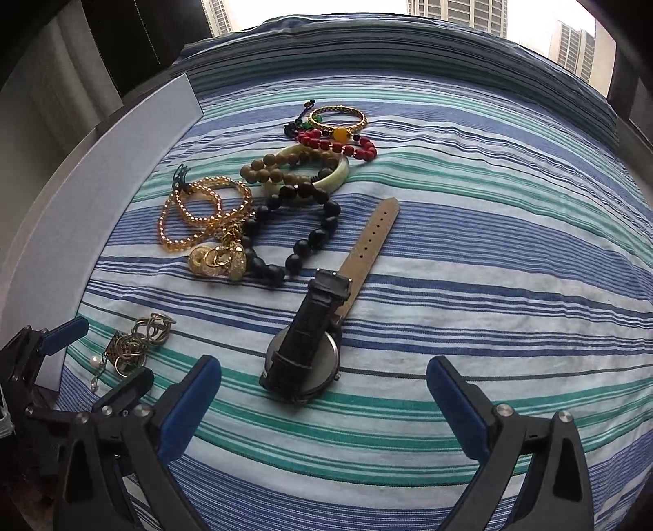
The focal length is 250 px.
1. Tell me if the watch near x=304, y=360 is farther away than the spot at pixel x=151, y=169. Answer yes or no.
No
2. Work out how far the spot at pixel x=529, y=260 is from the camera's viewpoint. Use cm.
14.0cm.
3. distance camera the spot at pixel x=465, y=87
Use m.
Roughly 0.303m from the viewpoint.
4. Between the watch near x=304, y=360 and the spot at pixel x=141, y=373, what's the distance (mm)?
I get 99mm.
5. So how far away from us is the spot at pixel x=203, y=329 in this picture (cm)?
About 14.9cm.
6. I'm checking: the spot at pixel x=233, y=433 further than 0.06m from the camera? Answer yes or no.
Yes
